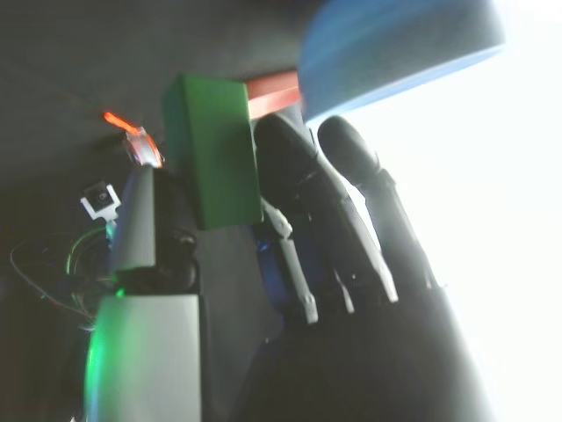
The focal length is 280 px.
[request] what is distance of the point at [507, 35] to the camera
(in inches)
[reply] 5.0in
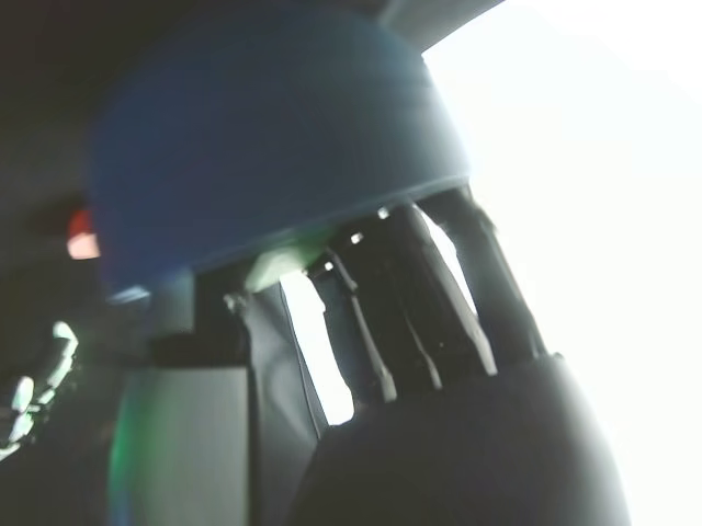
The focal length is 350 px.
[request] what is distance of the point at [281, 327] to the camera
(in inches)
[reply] 24.8in
